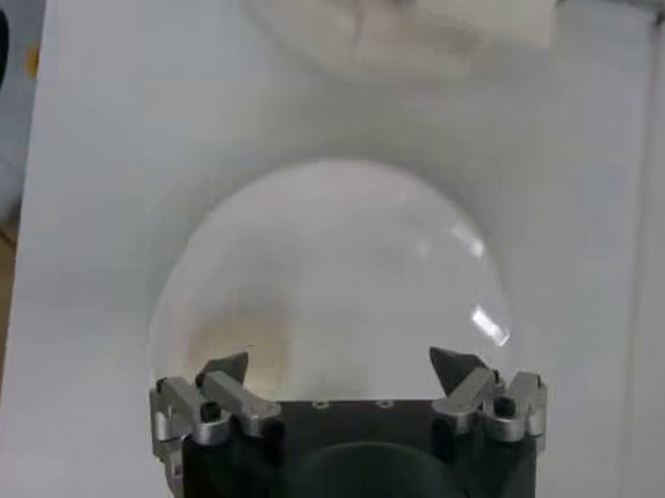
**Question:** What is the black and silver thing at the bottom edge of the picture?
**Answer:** A robot gripper

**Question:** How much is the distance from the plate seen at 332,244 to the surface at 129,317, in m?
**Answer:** 0.173

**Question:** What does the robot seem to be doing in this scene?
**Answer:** It seems to be holding its open gripper over a round, pale, shiny object on a white surface, though the exact task isn't clear.

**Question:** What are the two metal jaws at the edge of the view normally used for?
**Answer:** They are used for gripping and picking up things.

